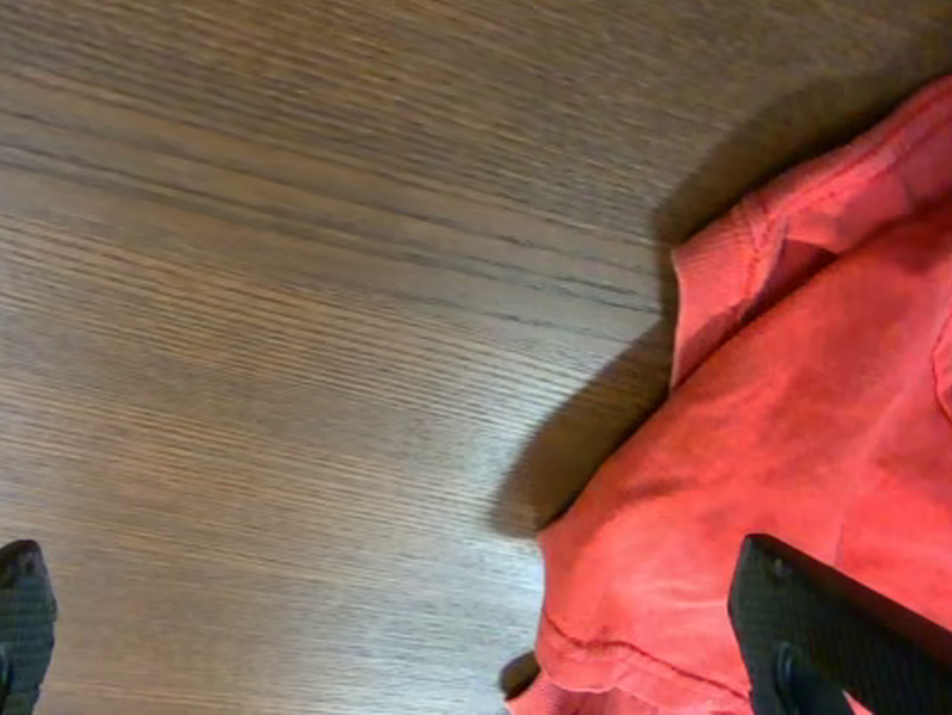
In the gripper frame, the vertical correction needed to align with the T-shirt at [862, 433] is 2.9 centimetres down.
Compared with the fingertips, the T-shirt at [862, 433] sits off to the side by 11.9 centimetres to the right.
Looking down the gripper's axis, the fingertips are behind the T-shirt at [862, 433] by 7.6 centimetres.
